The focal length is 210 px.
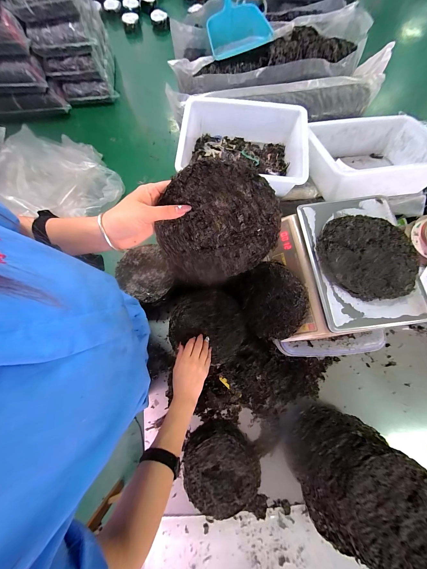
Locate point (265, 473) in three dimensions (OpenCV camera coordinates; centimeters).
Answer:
(15.6, 57.9, 64.0)

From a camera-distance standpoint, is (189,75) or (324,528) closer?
(324,528)

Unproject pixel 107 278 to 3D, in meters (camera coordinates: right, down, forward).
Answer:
(-0.152, -0.008, 0.291)

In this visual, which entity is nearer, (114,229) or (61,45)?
(114,229)

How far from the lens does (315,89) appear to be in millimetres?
770

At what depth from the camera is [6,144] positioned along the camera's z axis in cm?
127.1

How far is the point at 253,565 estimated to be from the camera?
0.565 meters

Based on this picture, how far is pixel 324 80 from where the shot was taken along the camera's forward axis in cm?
77.0

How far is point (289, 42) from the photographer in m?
0.801

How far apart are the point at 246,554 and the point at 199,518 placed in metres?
0.147

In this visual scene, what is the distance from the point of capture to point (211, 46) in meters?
0.835

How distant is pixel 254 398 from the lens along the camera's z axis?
2.228 feet

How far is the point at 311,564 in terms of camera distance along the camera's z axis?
571mm

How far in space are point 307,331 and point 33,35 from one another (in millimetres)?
2362

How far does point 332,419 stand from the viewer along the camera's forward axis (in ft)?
1.867

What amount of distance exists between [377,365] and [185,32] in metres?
1.388

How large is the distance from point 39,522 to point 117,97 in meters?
2.356

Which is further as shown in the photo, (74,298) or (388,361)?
(388,361)

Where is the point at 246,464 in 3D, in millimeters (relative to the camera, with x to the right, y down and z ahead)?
(92, 513, 594)

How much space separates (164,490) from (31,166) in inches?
74.05

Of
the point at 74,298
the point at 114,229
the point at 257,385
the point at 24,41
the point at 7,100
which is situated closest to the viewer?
the point at 74,298

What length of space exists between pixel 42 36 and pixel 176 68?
1.383 meters

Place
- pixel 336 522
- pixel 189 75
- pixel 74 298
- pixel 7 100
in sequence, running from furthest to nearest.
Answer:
pixel 7 100 > pixel 189 75 > pixel 336 522 > pixel 74 298
